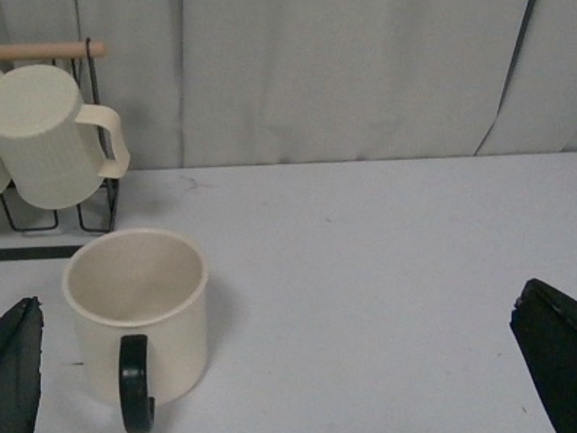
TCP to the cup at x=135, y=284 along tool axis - 0.263 m
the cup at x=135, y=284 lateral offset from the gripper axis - left 0.064 m
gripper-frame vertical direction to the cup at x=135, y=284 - down
